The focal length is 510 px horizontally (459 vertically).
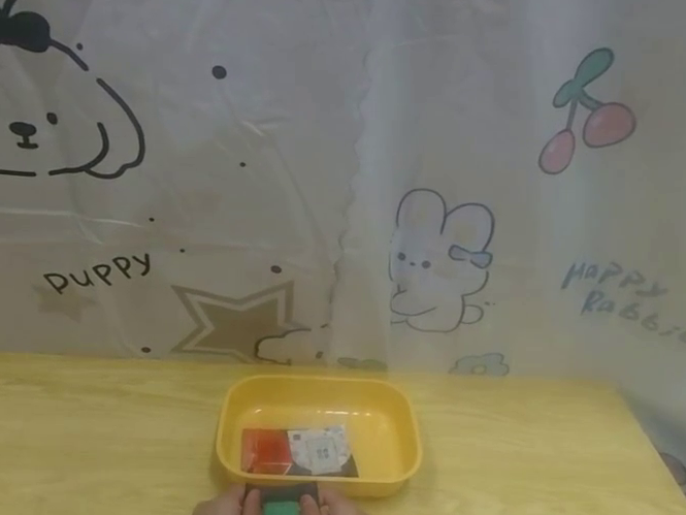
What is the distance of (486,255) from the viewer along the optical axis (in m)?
0.642

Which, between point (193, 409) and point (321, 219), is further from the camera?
point (193, 409)

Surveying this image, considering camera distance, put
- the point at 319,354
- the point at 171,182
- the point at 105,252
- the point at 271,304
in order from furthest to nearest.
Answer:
the point at 319,354 > the point at 271,304 > the point at 105,252 > the point at 171,182

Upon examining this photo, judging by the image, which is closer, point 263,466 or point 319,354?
point 263,466

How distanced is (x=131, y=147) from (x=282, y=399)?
0.392 m

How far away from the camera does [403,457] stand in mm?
672

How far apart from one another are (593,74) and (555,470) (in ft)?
1.746

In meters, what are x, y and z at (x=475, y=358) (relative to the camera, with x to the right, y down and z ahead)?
(0.201, 0.170, 0.792)

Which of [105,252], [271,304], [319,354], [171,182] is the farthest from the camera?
[319,354]

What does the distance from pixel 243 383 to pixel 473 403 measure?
34.9 cm

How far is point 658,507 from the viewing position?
2.150 feet

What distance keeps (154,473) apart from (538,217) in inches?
22.83

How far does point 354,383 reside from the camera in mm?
695

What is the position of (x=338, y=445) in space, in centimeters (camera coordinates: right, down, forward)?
(-0.5, 27.4, 66.5)

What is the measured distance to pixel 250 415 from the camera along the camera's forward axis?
657 mm

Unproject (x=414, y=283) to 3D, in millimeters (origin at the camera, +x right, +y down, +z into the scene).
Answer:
(96, 40, 706)

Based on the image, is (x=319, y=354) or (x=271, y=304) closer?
(x=271, y=304)

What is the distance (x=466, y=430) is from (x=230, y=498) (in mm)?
374

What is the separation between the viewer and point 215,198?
0.581 meters

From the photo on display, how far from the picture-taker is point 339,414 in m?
0.689

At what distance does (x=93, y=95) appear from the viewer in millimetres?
487

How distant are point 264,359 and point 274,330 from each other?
7.5cm

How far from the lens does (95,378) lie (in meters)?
0.732
